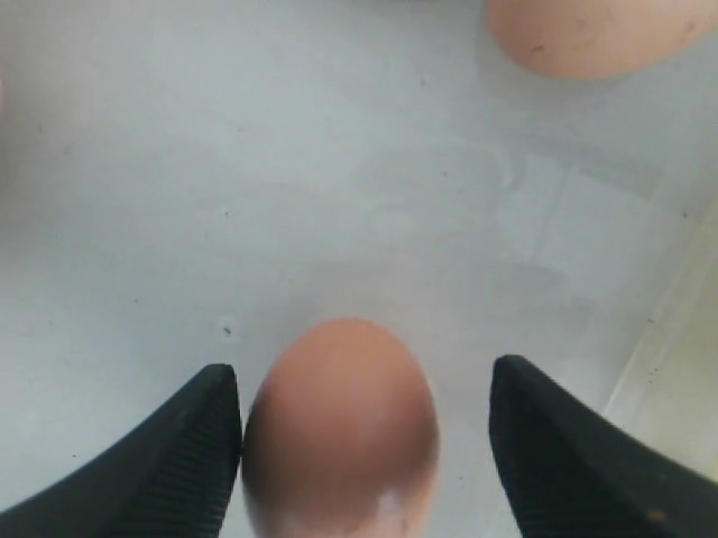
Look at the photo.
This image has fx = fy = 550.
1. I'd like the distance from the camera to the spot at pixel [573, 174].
The camera is 142 mm from the spot at pixel [573, 174].
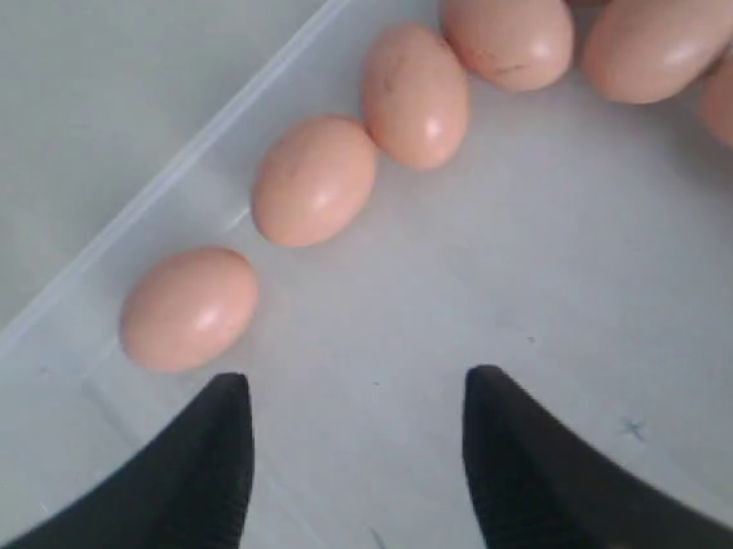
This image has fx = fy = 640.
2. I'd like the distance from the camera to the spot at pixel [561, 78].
The camera is 270 mm from the spot at pixel [561, 78].
